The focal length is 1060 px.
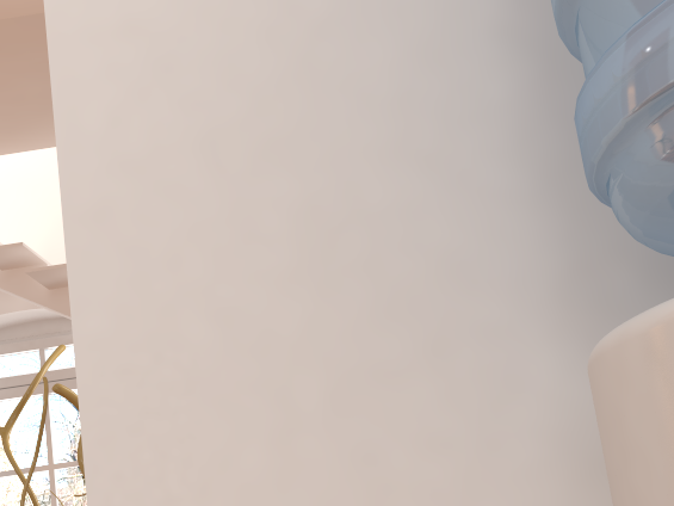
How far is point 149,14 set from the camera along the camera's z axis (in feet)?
2.89

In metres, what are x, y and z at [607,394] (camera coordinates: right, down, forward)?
(0.13, 0.07, 0.51)

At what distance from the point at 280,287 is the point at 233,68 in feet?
0.61

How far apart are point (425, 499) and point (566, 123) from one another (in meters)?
0.31

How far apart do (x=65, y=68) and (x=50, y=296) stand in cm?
617

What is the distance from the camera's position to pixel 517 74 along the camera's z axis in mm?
849

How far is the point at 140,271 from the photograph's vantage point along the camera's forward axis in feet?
2.71

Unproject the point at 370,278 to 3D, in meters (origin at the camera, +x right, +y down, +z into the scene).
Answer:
(0.03, 0.02, 0.81)

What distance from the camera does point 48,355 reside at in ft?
31.4

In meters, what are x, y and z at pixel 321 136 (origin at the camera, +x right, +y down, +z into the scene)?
(-0.01, -0.09, 0.84)

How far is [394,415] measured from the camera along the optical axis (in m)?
0.78

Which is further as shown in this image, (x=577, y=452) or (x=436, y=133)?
(x=436, y=133)

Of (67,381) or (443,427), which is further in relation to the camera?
(67,381)

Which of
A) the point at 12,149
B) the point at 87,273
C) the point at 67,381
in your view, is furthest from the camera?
the point at 67,381

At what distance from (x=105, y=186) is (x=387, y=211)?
0.22 m

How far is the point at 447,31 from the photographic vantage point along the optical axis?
0.86 meters

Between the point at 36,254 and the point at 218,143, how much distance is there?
609 cm

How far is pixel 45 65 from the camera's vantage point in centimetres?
547

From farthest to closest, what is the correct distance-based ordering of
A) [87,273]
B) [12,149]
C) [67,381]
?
[67,381], [12,149], [87,273]

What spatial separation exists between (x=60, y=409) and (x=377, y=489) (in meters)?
9.09

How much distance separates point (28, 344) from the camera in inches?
306

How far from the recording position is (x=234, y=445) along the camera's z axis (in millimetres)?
784

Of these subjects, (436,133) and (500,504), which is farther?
(436,133)
